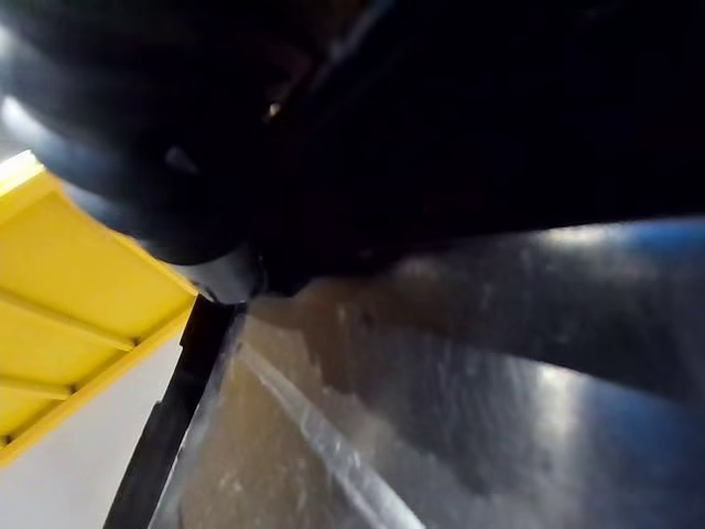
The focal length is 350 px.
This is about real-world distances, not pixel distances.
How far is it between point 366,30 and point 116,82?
0.050 metres

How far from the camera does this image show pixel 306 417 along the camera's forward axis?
0.108 meters

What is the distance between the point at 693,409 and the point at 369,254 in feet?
0.228

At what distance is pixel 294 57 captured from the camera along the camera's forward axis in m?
0.067

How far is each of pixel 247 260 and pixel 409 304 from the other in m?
0.046

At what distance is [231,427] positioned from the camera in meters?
0.143

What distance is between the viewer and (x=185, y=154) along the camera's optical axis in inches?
2.44

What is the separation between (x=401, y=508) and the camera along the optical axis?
0.082 m

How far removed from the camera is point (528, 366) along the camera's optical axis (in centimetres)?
6.5

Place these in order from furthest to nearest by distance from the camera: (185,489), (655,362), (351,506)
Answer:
(185,489) > (351,506) > (655,362)

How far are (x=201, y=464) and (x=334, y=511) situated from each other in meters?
0.100

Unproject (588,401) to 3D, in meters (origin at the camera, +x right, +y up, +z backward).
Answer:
(0.046, -0.022, -0.063)

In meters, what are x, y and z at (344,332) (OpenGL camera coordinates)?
(0.003, -0.015, -0.103)

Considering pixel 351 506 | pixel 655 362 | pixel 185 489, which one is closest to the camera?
pixel 655 362

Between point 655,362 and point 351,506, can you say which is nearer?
point 655,362

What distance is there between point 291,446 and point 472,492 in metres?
0.055

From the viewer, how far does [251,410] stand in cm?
13.6

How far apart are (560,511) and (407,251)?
0.059 meters

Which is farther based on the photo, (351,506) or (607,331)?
(351,506)

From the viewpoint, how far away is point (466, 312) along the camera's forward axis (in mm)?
75

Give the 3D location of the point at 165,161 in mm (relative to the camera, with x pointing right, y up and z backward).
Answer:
(-30, 21, -62)

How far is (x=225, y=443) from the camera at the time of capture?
14.5cm
